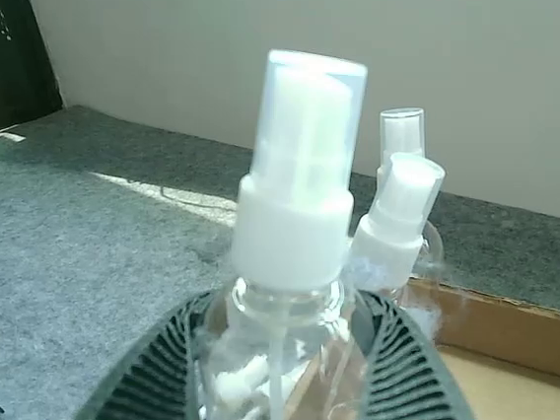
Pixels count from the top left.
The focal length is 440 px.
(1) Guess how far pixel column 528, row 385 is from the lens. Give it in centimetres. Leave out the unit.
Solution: 22.8
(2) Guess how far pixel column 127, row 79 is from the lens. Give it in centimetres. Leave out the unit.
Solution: 57.6
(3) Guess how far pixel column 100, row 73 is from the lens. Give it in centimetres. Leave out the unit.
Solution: 60.0
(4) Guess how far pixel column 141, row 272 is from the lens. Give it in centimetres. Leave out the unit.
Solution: 33.6
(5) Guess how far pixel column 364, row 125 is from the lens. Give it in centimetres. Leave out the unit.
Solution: 42.0
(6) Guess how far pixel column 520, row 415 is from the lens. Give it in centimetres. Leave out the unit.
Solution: 21.4
